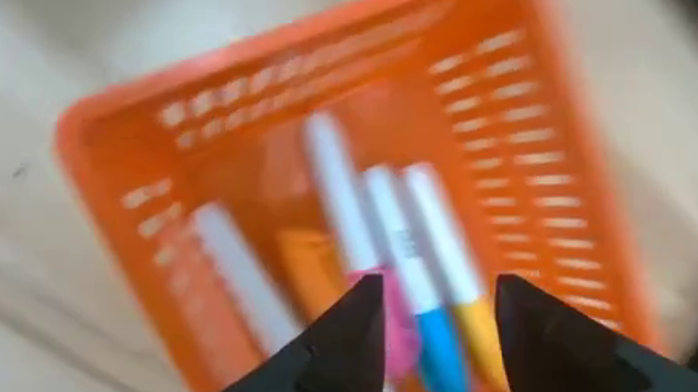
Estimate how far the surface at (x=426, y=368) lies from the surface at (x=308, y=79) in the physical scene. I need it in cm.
10.1 cm
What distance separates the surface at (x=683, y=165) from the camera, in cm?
20.6 cm
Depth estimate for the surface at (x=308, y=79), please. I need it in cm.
13.8 cm
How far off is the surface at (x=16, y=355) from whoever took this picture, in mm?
147 mm
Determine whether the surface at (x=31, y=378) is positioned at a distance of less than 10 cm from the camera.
no
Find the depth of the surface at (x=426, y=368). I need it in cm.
16.5 cm
